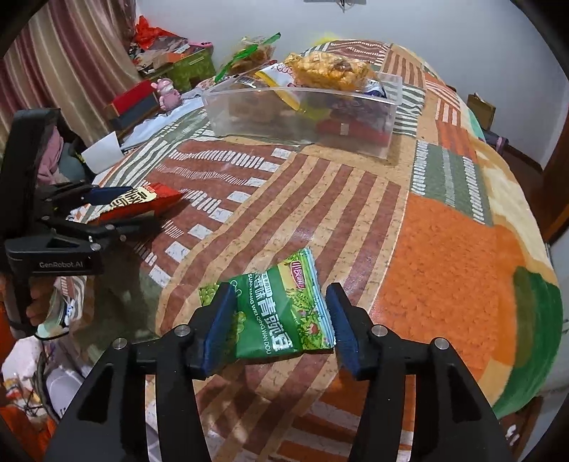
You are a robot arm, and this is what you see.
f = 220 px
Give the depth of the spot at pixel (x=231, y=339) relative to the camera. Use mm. around 104 millimetres
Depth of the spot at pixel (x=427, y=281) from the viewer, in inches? around 4.6 inches
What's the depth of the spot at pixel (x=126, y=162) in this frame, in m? around 0.309 metres
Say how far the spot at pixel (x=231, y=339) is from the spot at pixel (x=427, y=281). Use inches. around 4.9 inches
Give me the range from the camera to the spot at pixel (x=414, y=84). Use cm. around 34.5 centimetres
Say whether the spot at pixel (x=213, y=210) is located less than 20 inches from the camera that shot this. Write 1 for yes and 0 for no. 1
